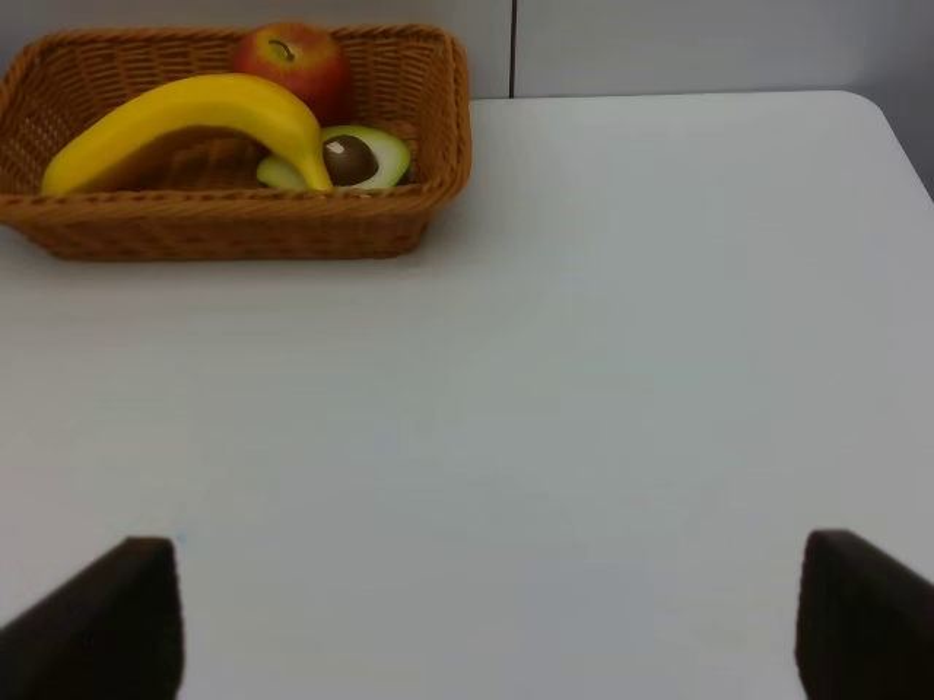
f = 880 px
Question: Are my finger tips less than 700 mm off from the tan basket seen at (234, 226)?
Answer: yes

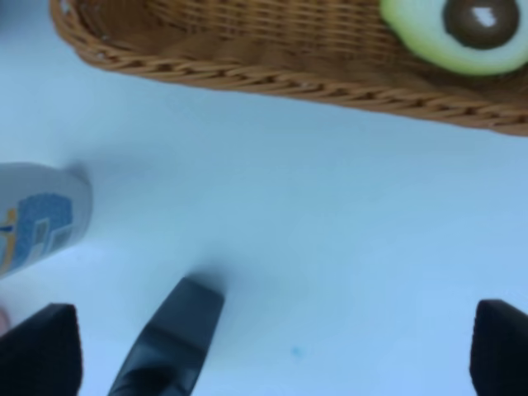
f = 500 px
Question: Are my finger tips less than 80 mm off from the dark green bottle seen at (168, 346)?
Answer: no

